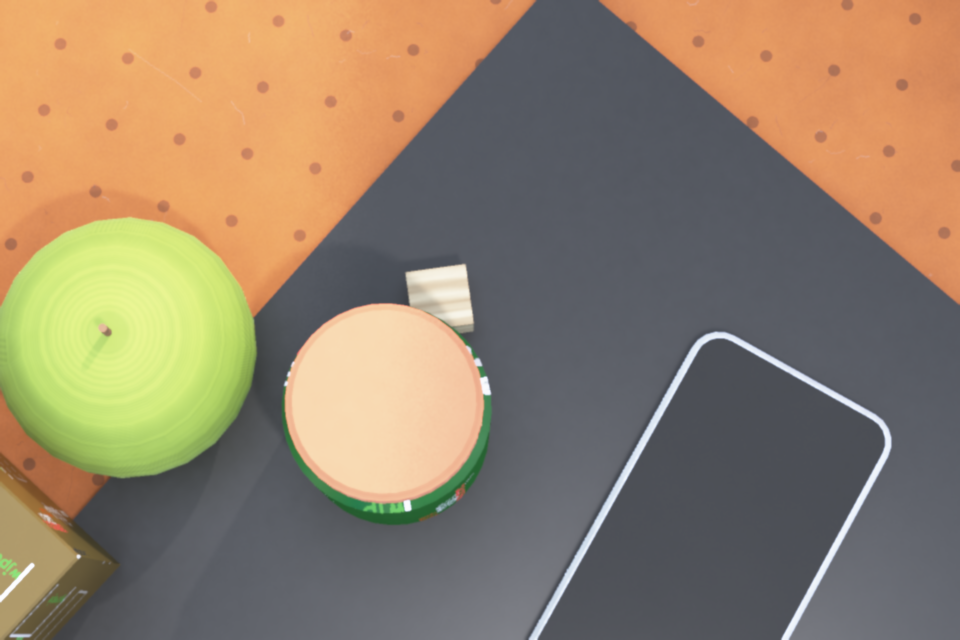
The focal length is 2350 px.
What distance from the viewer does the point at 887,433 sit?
0.744 meters

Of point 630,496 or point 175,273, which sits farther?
point 630,496

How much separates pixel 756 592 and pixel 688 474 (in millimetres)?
43

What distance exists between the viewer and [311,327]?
29.72 inches

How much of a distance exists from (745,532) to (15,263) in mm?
250

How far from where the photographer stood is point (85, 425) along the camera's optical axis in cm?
68.6

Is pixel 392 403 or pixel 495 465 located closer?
pixel 392 403

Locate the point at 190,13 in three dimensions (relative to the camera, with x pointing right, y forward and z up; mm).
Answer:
(-95, 772, 101)

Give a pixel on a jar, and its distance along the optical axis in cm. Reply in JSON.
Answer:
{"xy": [388, 413], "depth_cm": 65.2}

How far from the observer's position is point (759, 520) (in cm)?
73.9

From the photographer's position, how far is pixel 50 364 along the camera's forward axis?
0.683 m

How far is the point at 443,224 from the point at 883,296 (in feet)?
0.472

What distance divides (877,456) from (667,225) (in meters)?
0.100

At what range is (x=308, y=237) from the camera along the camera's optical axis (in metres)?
0.762

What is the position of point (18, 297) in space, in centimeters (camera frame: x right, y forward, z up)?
(-13.7, 69.5, 0.7)

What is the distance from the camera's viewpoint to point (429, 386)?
65.3 centimetres

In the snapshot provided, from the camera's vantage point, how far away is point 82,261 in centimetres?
69.0
